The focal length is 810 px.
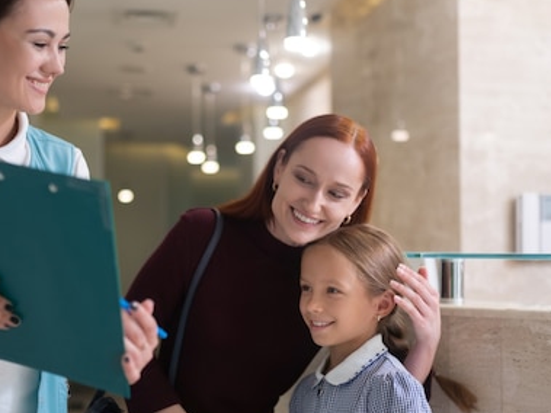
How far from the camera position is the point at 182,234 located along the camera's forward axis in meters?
1.75

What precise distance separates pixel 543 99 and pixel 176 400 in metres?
3.48

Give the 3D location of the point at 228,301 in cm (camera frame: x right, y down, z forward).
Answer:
(-10, 21, 175)

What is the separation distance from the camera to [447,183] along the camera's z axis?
4.58 meters

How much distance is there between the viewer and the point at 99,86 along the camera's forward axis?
9.84 meters

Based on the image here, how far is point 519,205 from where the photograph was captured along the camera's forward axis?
175 inches

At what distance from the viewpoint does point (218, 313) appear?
175cm

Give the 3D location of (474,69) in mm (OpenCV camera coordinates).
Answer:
(1076, -743, 4476)

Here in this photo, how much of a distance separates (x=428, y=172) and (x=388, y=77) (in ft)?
2.85

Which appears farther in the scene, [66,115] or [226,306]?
[66,115]

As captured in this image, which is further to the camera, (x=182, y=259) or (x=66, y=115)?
(x=66, y=115)

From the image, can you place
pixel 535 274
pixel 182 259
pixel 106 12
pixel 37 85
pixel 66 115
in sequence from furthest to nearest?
1. pixel 66 115
2. pixel 106 12
3. pixel 535 274
4. pixel 182 259
5. pixel 37 85

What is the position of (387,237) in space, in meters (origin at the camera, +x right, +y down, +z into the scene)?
(0.24, 0.07, 1.74)

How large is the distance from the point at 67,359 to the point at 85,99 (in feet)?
32.5

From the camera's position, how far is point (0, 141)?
1460 mm

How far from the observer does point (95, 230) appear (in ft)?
3.32

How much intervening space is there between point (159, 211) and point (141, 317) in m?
14.2

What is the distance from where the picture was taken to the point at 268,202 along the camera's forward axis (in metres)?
1.83

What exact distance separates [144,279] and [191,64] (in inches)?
284

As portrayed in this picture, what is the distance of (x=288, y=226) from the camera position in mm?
1720

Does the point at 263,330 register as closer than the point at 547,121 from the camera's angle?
Yes

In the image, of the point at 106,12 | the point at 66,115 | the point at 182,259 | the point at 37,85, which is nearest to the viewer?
the point at 37,85

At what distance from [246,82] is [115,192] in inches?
228
